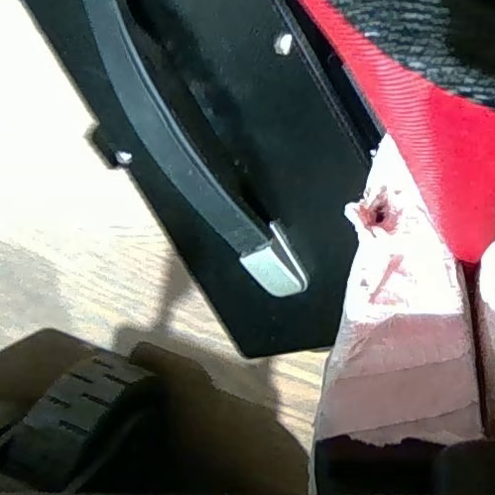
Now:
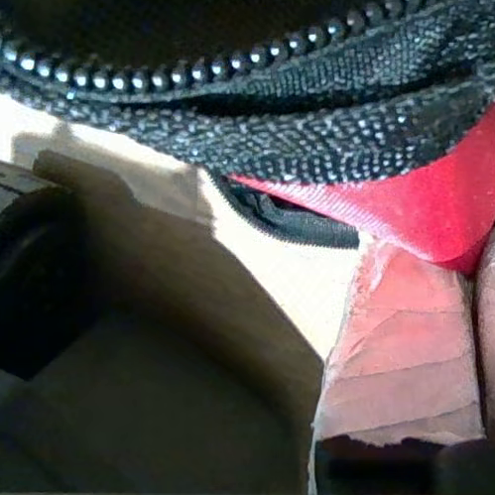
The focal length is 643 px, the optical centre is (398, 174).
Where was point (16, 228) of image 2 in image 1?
[121, 414]
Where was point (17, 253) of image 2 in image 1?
[120, 435]
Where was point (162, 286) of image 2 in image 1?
[227, 463]
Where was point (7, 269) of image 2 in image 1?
[112, 449]
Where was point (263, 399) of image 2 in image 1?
out of view
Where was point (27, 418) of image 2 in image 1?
out of view
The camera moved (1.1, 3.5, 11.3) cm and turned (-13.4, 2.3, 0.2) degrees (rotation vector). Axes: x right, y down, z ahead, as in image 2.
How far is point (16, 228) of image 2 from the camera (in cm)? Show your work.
Match in image 1: (121, 414)
Lens distortion: small
With the camera's turn undone = (121, 414) rotated by (13.4, -2.3, -0.2) degrees = (107, 257)
Disparity in x = 107 − 16 = 91 px
Pixels from centre = 107 − 398 = -291 px
Depth = (focal length × move right − pixels from centre × move ahead) / disparity = (643 × 1.1 − (-291) × 11.3) / 91 = (707.3 − (-3288.3)) / 91 = 3995.6 / 91 = 43.9 cm
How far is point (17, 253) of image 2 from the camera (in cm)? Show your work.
Match in image 1: (120, 435)
Lens distortion: small
With the camera's turn undone = (120, 435) rotated by (13.4, -2.3, -0.2) degrees = (108, 276)
Disparity in x = 108 − 17 = 91 px
Pixels from centre = 108 − 398 = -290 px
Depth = (focal length × move right − pixels from centre × move ahead) / disparity = (643 × 1.1 − (-290) × 11.3) / 91 = (707.3 − (-3277)) / 91 = 3984.3 / 91 = 43.8 cm
